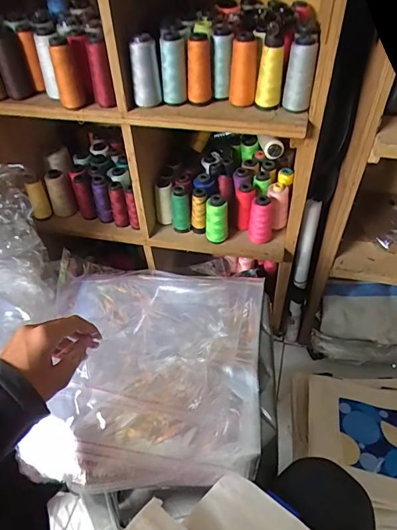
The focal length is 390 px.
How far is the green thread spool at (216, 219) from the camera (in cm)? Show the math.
Opposite edges: (217, 194), (216, 244)
Actual span ≈ 11.2 cm
Span in the image = √((217 − 216)² + (244 − 194)²) = 50 px
Distance from the camera = focal length × actual span / span in the image = 390 × 11.2 / 50 = 87.4 cm
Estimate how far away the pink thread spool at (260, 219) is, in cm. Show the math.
Opposite edges: (263, 195), (258, 244)
Actual span ≈ 11.0 cm
Span in the image = √((263 − 258)² + (244 − 195)²) = 49 px
Distance from the camera = focal length × actual span / span in the image = 390 × 11.0 / 49 = 87.6 cm
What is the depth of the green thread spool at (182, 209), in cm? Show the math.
Opposite edges: (180, 185), (182, 232)
Actual span ≈ 11.0 cm
Span in the image = √((182 − 180)² + (232 − 185)²) = 47 px
Distance from the camera = focal length × actual span / span in the image = 390 × 11.0 / 47 = 91.3 cm
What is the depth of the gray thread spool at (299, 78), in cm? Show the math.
Opposite edges: (307, 34), (294, 112)
Actual span ≈ 13.4 cm
Span in the image = √((307 − 294)² + (112 − 34)²) = 79 px
Distance from the camera = focal length × actual span / span in the image = 390 × 13.4 / 79 = 66.2 cm
